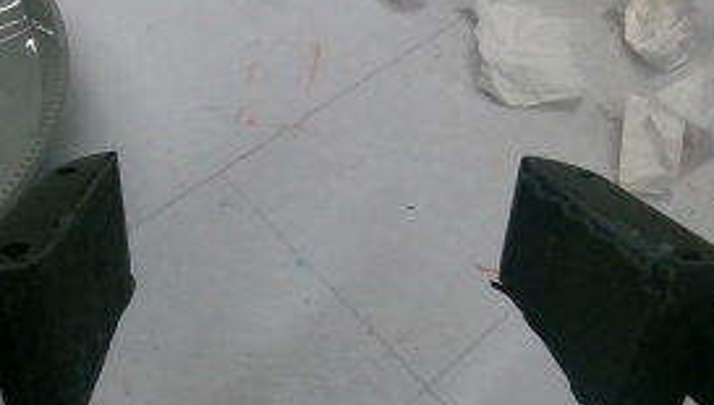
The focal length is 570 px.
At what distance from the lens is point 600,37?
233 millimetres

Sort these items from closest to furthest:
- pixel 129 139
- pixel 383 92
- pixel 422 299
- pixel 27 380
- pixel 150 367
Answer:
pixel 27 380 < pixel 150 367 < pixel 422 299 < pixel 129 139 < pixel 383 92

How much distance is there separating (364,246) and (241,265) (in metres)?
0.037

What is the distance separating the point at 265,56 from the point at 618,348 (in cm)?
16.8

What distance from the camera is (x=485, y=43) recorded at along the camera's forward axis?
0.220 meters

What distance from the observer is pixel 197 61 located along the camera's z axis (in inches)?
8.35

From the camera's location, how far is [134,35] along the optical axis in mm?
218

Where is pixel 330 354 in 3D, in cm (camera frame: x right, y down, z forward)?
(-0.7, 4.1, 15.3)

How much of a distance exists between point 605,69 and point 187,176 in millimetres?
156

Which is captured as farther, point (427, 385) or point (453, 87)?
point (453, 87)

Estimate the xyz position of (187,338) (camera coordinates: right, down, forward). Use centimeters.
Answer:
(-4.7, 3.8, 15.1)

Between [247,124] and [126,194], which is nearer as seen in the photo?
[126,194]

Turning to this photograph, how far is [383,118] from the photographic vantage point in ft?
0.667

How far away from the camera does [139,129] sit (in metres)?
0.191

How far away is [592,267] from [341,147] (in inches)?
4.56

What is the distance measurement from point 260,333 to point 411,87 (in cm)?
10.8

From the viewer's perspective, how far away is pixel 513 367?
0.513ft

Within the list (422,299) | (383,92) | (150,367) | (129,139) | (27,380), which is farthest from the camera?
(383,92)

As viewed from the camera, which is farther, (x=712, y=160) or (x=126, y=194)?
(x=712, y=160)

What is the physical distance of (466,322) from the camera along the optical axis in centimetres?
16.3

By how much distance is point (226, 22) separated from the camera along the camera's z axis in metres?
0.226

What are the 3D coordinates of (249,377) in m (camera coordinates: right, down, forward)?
(-0.029, 0.047, 0.147)

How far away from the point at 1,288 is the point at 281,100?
14.6cm
